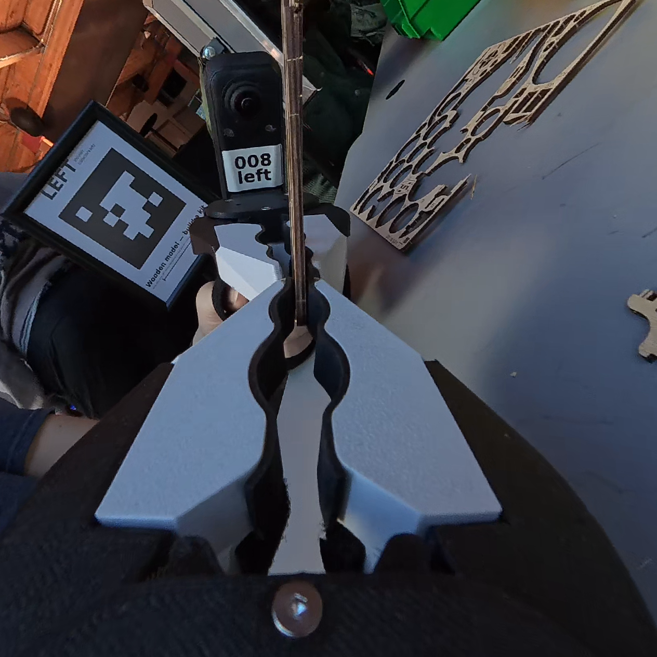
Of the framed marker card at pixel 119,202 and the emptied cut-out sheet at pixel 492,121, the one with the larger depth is the framed marker card.
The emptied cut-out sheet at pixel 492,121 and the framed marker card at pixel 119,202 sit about 0.64 m from each other.
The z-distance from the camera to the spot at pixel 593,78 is 0.22 m.
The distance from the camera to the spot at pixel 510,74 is 0.30 m.
